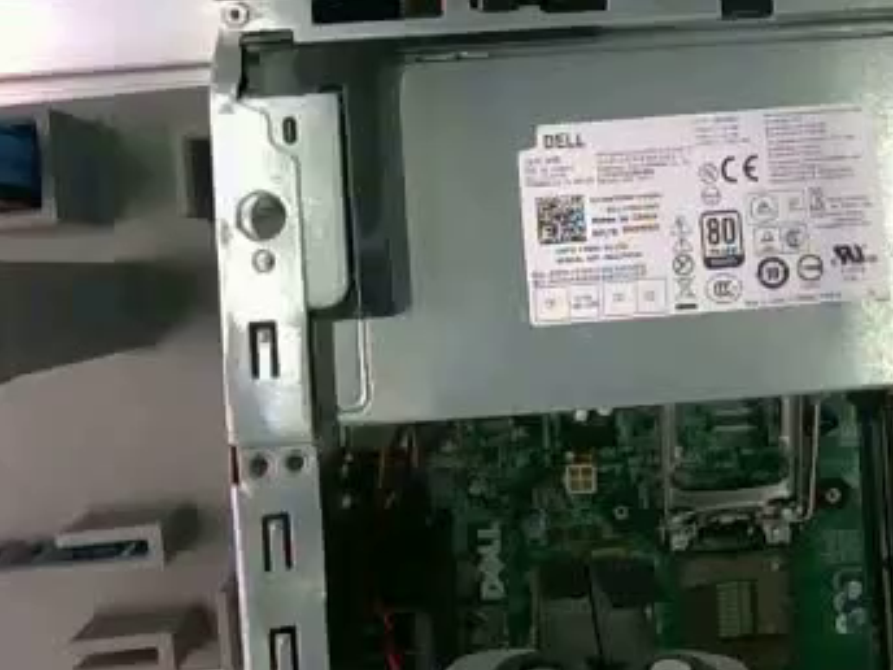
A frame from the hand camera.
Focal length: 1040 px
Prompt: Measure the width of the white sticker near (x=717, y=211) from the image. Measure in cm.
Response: 4.2 cm

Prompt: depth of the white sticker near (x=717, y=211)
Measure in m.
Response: 0.221 m

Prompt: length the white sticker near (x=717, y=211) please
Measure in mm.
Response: 77 mm

